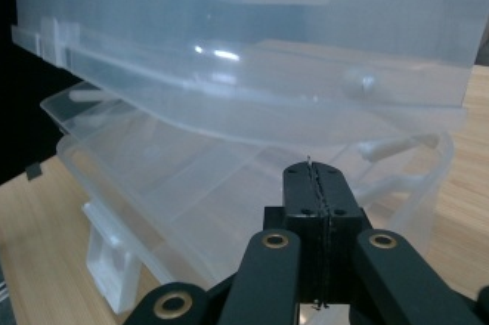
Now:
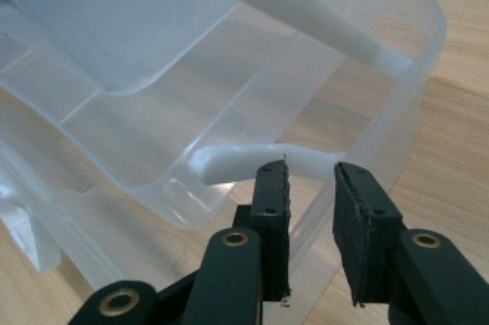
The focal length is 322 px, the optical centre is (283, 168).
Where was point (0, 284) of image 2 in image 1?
[65, 321]
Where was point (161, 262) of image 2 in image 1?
hidden
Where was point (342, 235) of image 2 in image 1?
on the gripper
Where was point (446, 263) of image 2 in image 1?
on the gripper
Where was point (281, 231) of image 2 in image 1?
on the gripper
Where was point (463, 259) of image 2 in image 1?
on the gripper
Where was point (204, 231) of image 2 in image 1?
hidden
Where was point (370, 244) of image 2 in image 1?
on the gripper
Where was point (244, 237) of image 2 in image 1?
on the gripper
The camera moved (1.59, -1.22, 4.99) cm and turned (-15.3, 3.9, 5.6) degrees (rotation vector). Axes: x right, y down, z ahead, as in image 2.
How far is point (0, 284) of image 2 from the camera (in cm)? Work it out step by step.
In image 1: (65, 321)
Lens distortion: small
With the camera's turn undone = (65, 321) rotated by (15.3, -3.9, -5.6) degrees = (65, 250)
Shift in x = 65 - 0 = 65 px
Pixels from centre = 65 - 283 = -218 px
Depth = (focal length * move right - pixels from centre * move ahead) / shift = (322 * 1.59 - (-218) * 4.99) / 65 = (511.98 - (-1087.82)) / 65 = 1599.8 / 65 = 24.6 cm
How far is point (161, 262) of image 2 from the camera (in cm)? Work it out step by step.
In image 1: hidden, so can't triangulate
Depth by eye: about 22.3 cm
